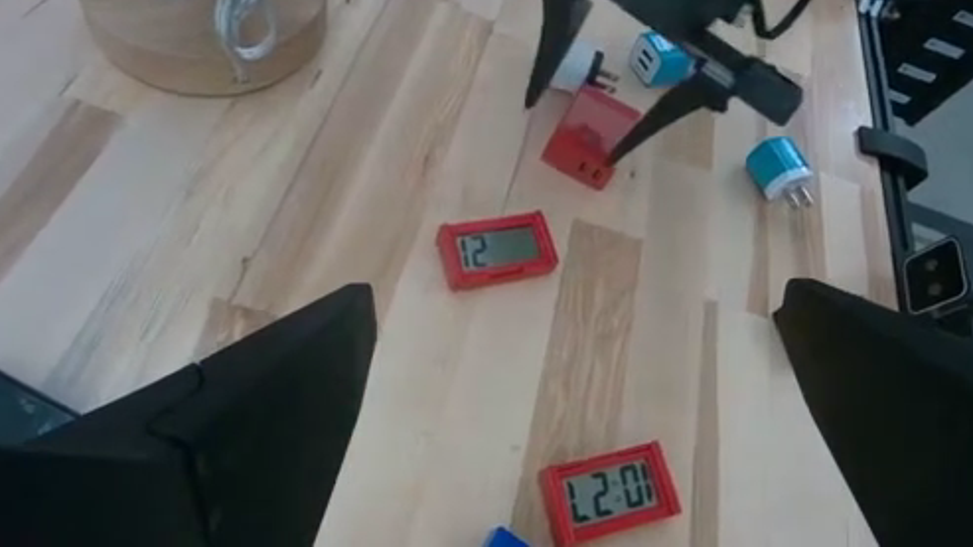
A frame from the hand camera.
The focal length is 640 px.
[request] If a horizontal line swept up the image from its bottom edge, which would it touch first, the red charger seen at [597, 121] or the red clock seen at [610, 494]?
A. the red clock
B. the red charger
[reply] A.
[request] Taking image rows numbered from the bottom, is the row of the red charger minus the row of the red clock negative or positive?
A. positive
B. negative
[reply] A.
